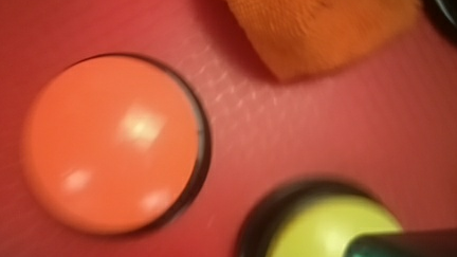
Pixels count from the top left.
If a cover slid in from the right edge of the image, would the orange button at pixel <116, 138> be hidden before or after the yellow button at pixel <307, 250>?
After

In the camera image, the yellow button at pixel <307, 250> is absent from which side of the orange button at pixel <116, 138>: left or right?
Left

